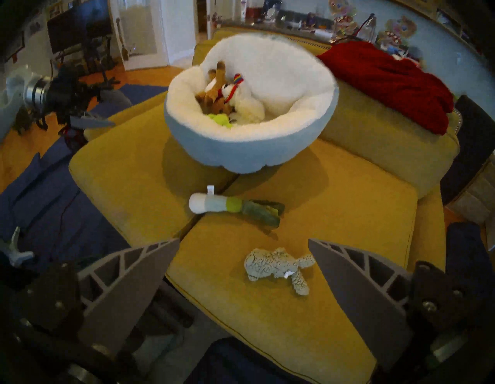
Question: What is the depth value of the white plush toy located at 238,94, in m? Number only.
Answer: 0.562

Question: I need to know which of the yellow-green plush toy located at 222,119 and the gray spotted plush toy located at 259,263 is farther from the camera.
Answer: yellow-green plush toy

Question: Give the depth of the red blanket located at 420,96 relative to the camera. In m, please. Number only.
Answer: 0.529

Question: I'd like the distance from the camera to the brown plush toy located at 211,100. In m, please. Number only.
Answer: 0.562

